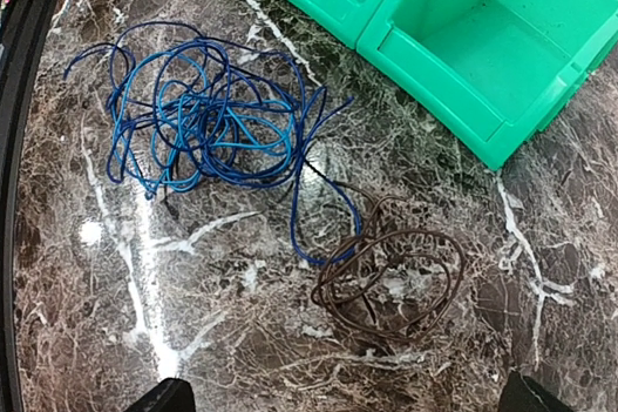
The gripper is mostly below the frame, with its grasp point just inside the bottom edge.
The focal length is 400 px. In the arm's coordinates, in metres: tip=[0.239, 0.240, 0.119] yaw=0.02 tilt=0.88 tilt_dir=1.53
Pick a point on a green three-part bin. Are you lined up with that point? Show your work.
Green three-part bin: at (482, 20)
Going straight down, the gripper lands at: (332, 389)
Offset right in the image ≈ 0.123 m
Offset up in the image ≈ 0.274 m
Image right, in the arm's axes = (cos(yaw), sin(yaw)) = (cos(0.02), sin(0.02)) = (1.000, 0.020)
Image up, in the arm's axes = (-sin(yaw), cos(yaw)) = (-0.020, 1.000)
Move = offset right × image right + offset up × image up = 0.123 × (1.000, 0.020) + 0.274 × (-0.020, 1.000) = (0.118, 0.276) m
New position = tip + move = (0.239, 0.240) + (0.118, 0.276) = (0.357, 0.516) m
Length of the move = √(0.118² + 0.276²) = 0.300 m
Lined up (within 0.02 m)? 0.300 ≥ 0.02, so no
